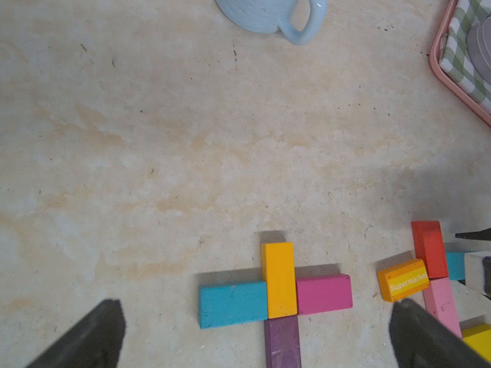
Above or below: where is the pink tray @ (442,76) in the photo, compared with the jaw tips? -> above
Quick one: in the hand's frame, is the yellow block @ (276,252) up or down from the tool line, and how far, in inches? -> down by 4.4 in
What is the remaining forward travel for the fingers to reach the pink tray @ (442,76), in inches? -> 13.5 in
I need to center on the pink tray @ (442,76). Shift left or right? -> right
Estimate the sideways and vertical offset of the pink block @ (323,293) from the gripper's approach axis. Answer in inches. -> right by 2.9 in / down by 5.9 in
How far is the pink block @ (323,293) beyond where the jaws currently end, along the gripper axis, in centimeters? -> 11.6 cm
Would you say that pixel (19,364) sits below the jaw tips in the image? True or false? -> true
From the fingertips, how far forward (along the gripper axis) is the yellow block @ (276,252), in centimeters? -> 13.0 cm
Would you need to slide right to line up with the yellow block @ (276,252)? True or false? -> true
